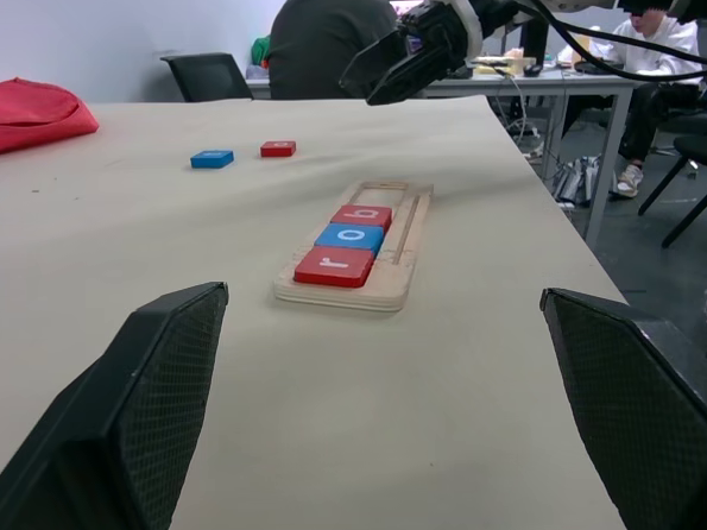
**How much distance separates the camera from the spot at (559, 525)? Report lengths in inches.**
Its depth is about 4.0 in.

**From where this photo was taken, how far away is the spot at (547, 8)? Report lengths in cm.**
The spot at (547, 8) sits about 34.6 cm away.

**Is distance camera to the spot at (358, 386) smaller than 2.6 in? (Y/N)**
N

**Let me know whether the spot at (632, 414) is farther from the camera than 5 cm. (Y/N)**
Y

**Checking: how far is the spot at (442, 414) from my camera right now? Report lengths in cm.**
The camera is 14.2 cm from the spot at (442, 414).

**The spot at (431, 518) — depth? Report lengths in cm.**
11.0 cm, roughly.

